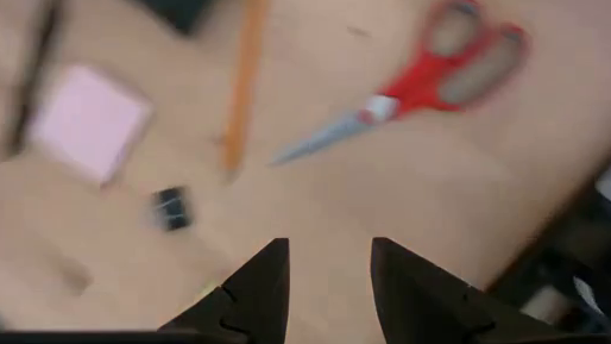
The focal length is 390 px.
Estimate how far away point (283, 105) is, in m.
0.298
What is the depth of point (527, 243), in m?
0.284
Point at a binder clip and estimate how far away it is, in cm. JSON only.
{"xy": [172, 207], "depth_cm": 31.0}
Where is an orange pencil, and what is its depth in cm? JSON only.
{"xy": [243, 68], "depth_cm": 29.9}
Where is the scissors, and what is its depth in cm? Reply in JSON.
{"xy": [421, 79], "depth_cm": 27.7}
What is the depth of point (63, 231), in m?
0.329
